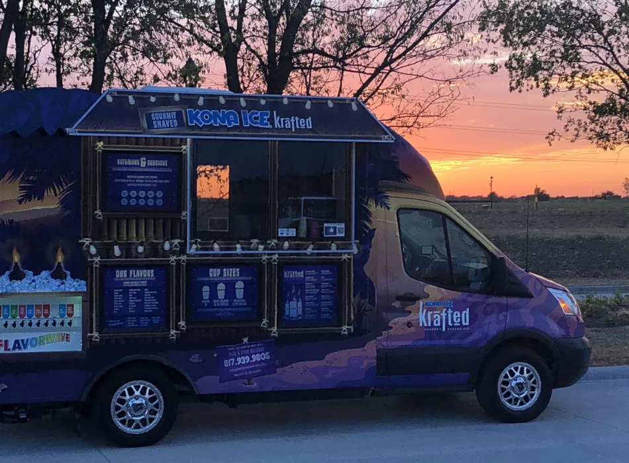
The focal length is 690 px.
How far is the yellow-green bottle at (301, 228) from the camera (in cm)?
603.9
